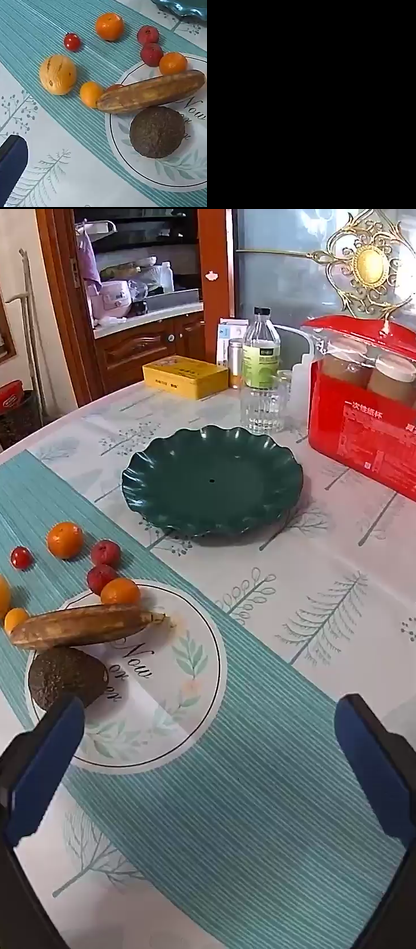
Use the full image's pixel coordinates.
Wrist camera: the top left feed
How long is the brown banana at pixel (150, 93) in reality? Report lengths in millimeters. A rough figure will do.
139
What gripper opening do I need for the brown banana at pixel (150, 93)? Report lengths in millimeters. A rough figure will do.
31
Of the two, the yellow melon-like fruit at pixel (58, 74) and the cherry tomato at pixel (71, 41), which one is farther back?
cherry tomato
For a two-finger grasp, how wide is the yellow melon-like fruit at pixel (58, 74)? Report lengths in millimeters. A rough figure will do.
52
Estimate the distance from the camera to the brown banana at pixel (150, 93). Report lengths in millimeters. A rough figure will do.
264
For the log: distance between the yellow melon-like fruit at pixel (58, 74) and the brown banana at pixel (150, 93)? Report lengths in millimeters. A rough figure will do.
122
